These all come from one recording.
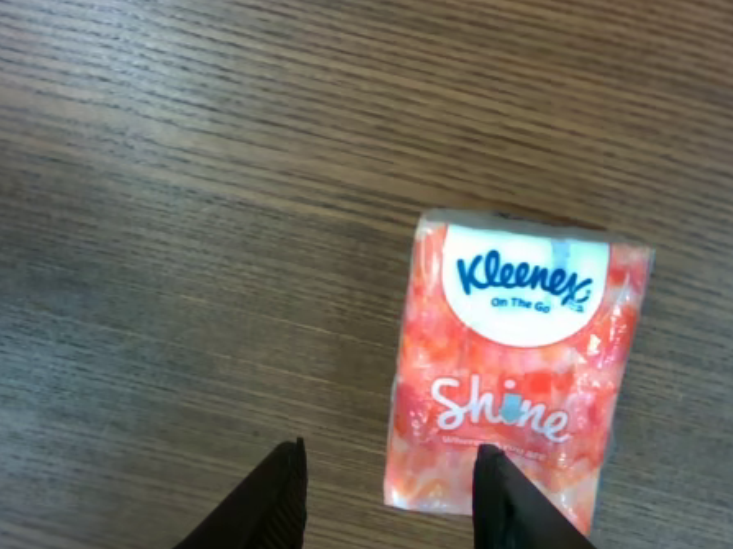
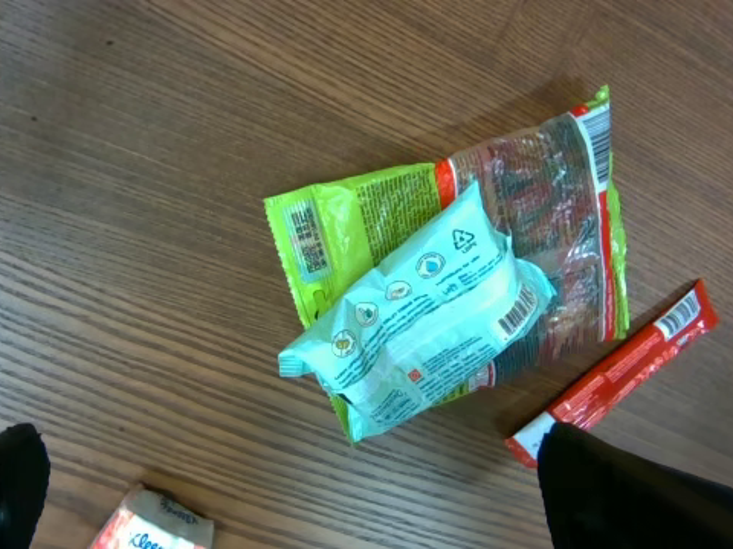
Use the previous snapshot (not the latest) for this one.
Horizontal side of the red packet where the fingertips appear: left
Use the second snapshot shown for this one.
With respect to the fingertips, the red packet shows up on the right side of the frame.
